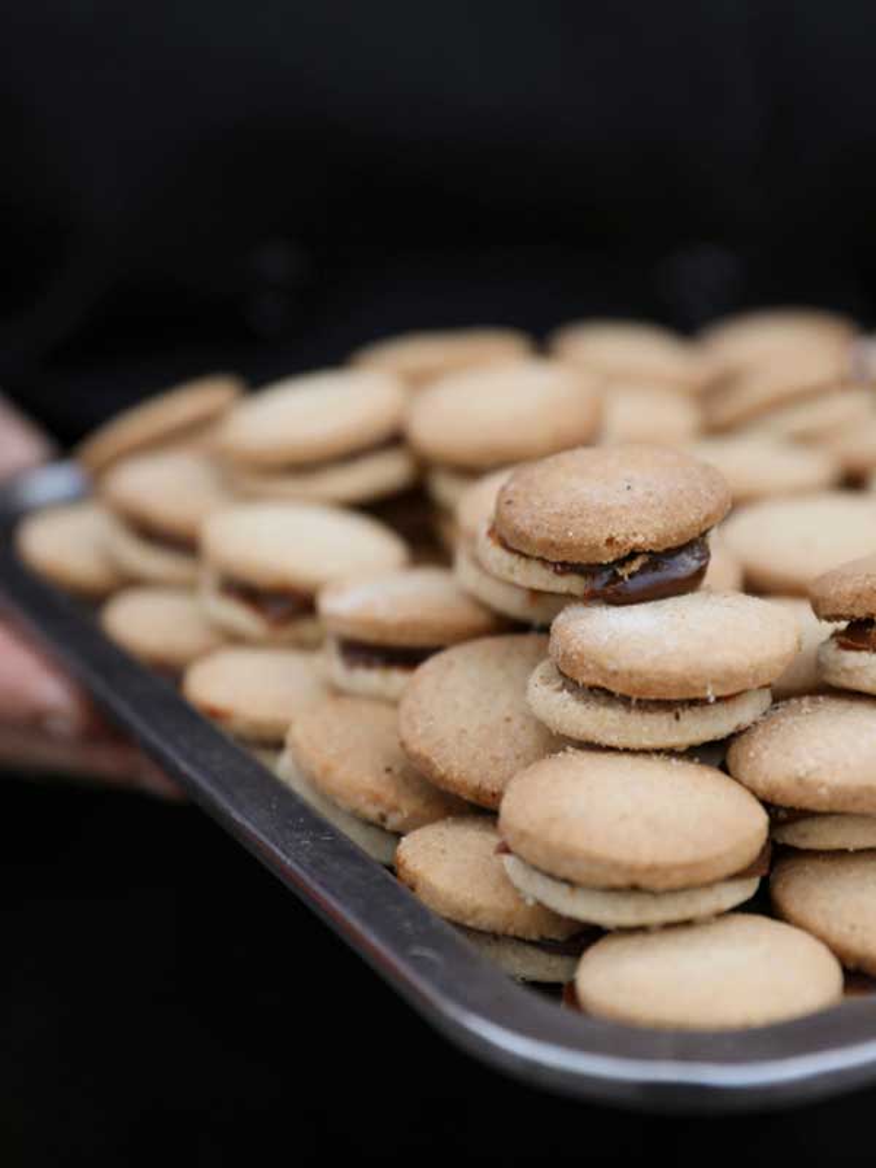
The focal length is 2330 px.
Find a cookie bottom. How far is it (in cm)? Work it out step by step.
Position in the image: (628, 900)
Edges: (511, 882), (748, 900)
Size in pixels = √((748 − 511)² + (900 − 882)²) = 238 px
True size ≈ 4.1 cm
Depth = focal length × true size ÷ size in pixels = 2330 × 4.1 ÷ 238 = 40.1 cm
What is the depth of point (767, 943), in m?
0.399
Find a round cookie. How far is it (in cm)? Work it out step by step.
Position in the image: (710, 974)
Edges: (575, 980), (841, 971)
Size in pixels = √((841 − 575)² + (980 − 971)²) = 266 px
True size ≈ 4.4 cm
Depth = focal length × true size ÷ size in pixels = 2330 × 4.4 ÷ 266 = 38.5 cm
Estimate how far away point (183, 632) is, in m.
0.562
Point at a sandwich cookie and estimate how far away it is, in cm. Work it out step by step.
Position in the image: (662, 670)
Edges: (527, 694), (796, 647)
Size in pixels = √((796 − 527)² + (694 − 647)²) = 273 px
True size ≈ 4.9 cm
Depth = focal length × true size ÷ size in pixels = 2330 × 4.9 ÷ 273 = 41.8 cm
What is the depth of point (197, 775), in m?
0.460
